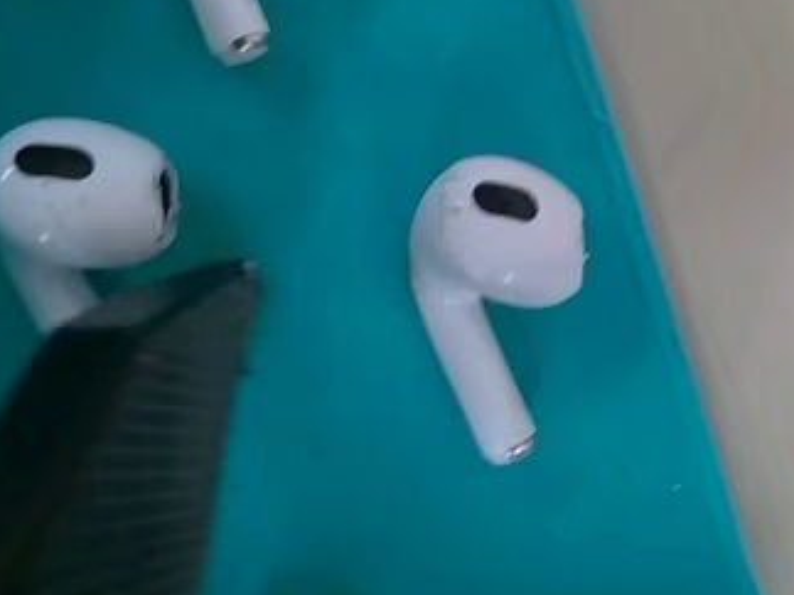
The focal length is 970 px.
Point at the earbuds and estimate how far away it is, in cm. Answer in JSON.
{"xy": [487, 261], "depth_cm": 10.7}
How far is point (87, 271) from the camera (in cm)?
11.5
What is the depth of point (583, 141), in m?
0.126
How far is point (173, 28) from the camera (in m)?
0.119
